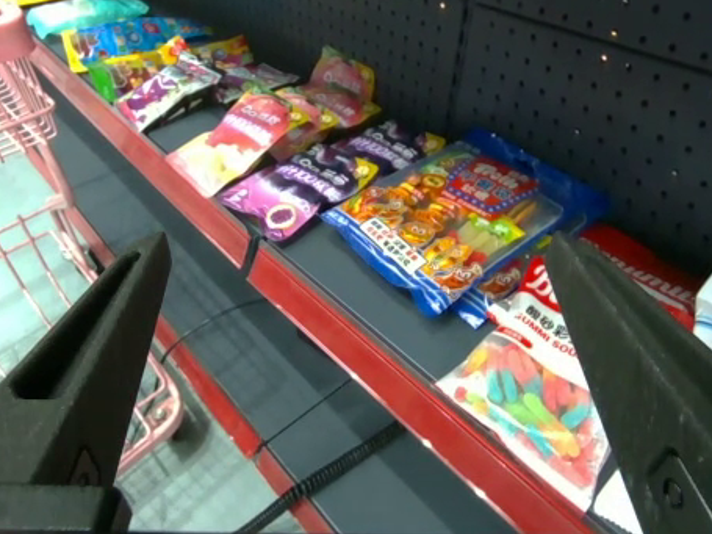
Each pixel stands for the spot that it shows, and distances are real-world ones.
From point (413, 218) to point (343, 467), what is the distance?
0.454 m

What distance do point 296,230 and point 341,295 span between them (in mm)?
92

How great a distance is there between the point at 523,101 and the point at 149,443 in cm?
72.1

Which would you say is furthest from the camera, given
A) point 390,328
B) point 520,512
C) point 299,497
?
point 299,497

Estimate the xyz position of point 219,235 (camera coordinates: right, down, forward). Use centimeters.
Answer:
(-15.4, -3.5, 57.7)

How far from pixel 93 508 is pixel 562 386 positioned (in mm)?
379

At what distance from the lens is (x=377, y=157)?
24.16 inches

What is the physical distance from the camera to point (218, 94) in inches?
29.01

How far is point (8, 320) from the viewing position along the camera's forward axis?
1.103 metres

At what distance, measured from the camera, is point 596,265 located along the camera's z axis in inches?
4.66

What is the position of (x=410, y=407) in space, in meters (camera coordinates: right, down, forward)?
(0.044, 0.115, 0.426)

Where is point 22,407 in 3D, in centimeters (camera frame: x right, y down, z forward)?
(-5.1, 2.2, 7.5)

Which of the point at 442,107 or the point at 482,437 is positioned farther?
the point at 442,107

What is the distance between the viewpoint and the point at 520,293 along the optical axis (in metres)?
0.430

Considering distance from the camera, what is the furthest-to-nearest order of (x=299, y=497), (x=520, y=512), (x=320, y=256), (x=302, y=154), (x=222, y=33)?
1. (x=222, y=33)
2. (x=299, y=497)
3. (x=302, y=154)
4. (x=320, y=256)
5. (x=520, y=512)

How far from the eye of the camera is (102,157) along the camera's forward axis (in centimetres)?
134.4

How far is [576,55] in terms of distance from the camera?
0.509 metres

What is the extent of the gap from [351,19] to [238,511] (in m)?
0.771

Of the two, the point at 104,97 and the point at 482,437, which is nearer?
the point at 482,437

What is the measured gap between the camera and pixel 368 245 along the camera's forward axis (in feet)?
1.589

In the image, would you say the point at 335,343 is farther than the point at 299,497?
No

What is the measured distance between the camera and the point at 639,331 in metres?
0.099

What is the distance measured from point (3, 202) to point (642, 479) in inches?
66.16
